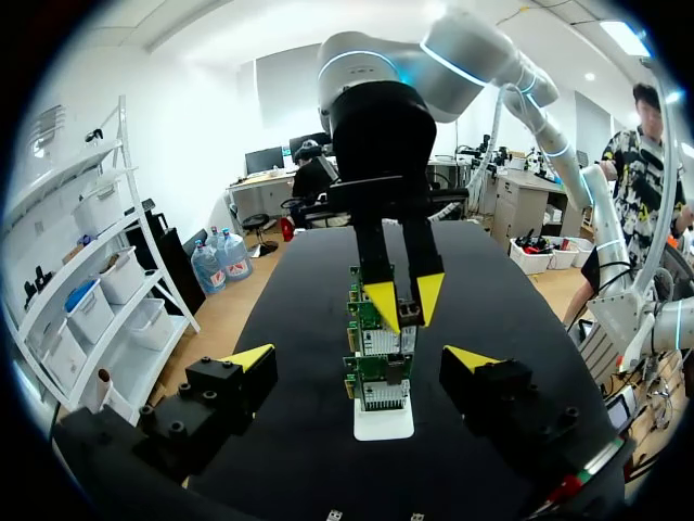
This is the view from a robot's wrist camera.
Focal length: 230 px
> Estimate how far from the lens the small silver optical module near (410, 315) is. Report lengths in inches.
6.9in from the camera.
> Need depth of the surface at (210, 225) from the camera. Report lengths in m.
Looks like 2.200m.
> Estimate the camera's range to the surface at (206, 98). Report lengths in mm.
1725mm from the camera.
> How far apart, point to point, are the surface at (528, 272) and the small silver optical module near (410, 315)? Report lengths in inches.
About 80.6in apart.
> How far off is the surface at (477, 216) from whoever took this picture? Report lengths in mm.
2647mm, roughly.
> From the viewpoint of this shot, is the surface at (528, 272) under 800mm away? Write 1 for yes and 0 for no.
0
